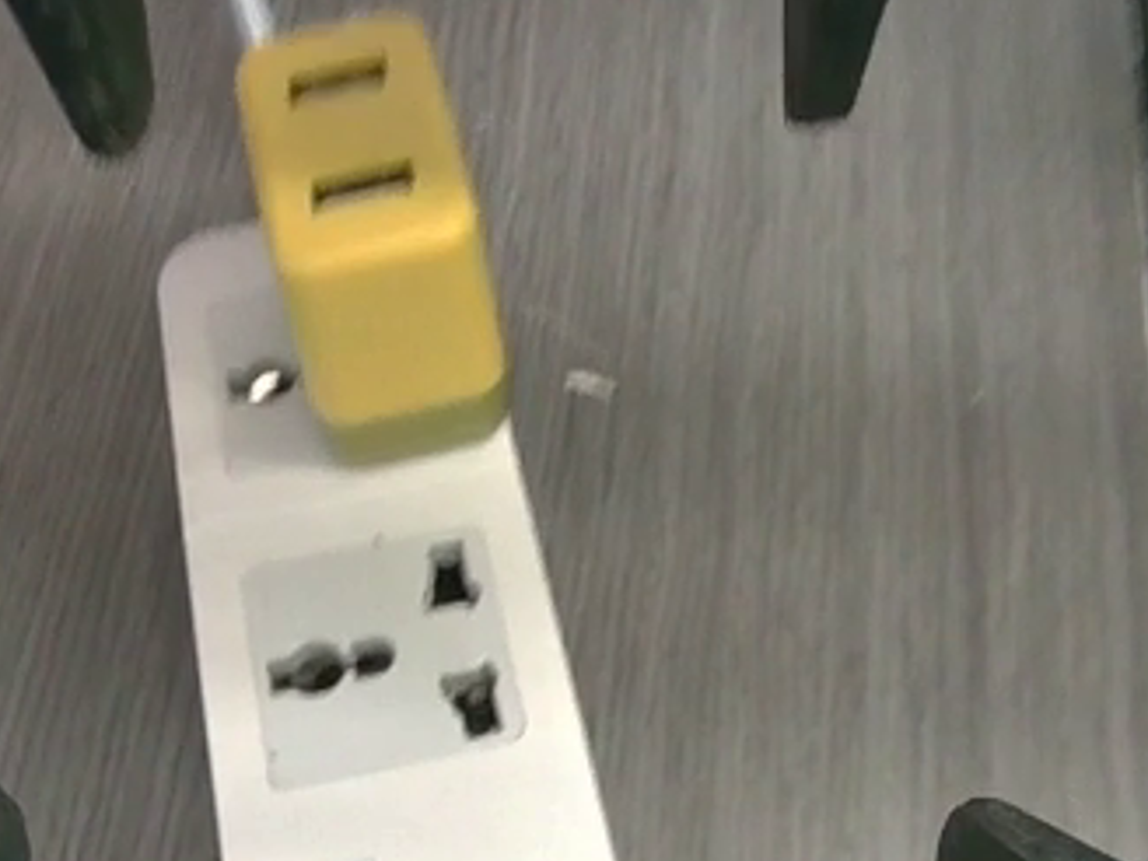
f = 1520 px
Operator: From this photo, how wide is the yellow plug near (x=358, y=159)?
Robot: Roughly 0.024 m.
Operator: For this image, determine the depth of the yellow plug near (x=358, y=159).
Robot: Looks like 0.182 m.
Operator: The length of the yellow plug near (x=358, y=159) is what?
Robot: It comes to about 0.056 m.
